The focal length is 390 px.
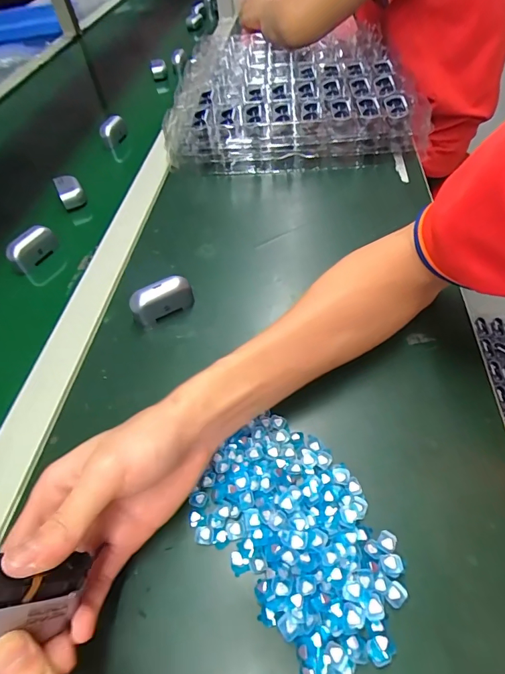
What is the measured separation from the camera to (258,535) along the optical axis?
246 millimetres

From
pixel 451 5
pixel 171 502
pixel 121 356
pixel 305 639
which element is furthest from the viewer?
pixel 451 5

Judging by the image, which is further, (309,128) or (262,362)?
(309,128)

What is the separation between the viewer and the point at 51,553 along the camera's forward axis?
184 mm

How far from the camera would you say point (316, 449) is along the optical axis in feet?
0.937

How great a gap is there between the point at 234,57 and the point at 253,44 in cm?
5.5

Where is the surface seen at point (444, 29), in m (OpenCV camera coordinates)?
(0.327, -0.524, 0.665)

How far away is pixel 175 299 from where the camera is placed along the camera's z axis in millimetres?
372

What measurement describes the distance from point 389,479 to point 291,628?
11.1cm

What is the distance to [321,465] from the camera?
27.6 centimetres

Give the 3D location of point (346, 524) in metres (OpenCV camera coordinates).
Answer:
(0.060, 0.119, 0.249)

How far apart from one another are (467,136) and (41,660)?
1.034 metres

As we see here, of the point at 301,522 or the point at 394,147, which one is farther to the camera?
the point at 394,147

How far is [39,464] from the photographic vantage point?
29.5 centimetres

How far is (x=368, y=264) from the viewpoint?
309 mm

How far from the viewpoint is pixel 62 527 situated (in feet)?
0.627

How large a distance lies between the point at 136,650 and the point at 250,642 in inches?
2.56

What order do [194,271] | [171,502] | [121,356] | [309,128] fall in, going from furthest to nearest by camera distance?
[309,128]
[194,271]
[121,356]
[171,502]

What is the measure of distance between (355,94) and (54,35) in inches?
38.42

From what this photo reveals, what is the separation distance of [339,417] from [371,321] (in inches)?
3.08

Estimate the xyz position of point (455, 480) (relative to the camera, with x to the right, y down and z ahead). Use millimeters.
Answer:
(139, 98, 267)

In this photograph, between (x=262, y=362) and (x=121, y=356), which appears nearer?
(x=262, y=362)

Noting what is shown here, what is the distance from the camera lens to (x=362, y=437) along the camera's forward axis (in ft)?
0.954
